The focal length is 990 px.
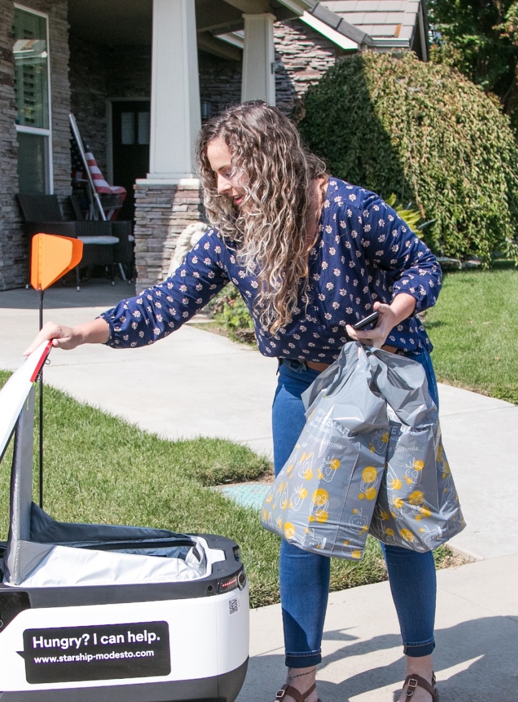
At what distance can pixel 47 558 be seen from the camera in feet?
7.51

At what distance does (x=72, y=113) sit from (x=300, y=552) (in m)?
12.3

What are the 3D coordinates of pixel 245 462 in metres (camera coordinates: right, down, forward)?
(-0.07, 0.55, 4.87)

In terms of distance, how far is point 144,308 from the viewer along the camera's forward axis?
9.21 ft

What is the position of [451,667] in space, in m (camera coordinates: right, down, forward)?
(0.60, 0.99, 3.12)

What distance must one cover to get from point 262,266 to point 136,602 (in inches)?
35.7

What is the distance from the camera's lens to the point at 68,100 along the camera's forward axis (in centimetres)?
1190

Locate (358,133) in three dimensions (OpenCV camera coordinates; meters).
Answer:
(1.34, -2.93, 13.49)

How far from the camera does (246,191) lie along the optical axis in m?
2.54

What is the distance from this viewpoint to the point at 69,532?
8.30ft

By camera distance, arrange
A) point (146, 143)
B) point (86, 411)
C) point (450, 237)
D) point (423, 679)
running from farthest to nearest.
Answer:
point (146, 143) > point (450, 237) > point (86, 411) > point (423, 679)

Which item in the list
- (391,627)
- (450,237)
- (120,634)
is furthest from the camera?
(450,237)

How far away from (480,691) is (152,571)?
3.97 ft

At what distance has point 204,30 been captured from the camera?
1438 cm

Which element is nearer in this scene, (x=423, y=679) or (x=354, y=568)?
(x=423, y=679)

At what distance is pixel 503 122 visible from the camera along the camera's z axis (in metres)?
14.0

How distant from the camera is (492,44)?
21519 millimetres

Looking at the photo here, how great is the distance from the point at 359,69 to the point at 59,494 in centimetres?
1094

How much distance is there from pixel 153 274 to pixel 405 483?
7545 millimetres

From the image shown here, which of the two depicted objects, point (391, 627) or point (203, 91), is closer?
point (391, 627)

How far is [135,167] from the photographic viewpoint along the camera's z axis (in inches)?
627

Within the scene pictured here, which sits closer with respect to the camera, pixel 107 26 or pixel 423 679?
pixel 423 679

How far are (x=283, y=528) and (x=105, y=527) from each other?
0.46 metres
